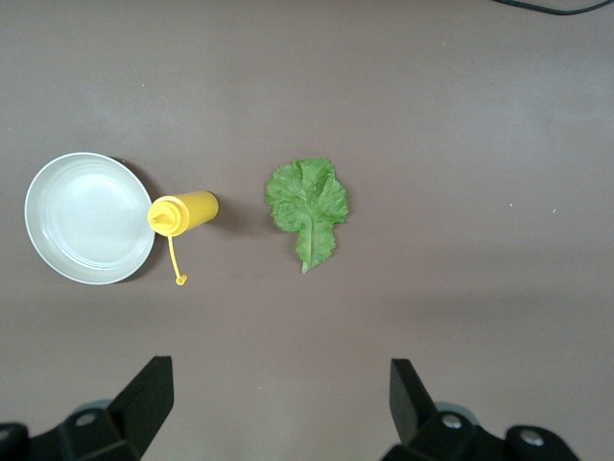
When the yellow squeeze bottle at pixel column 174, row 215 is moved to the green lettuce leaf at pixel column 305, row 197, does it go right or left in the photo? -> Right
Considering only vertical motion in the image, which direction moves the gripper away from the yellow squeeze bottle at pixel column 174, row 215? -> Down
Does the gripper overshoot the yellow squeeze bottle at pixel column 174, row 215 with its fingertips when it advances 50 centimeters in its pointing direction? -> Yes
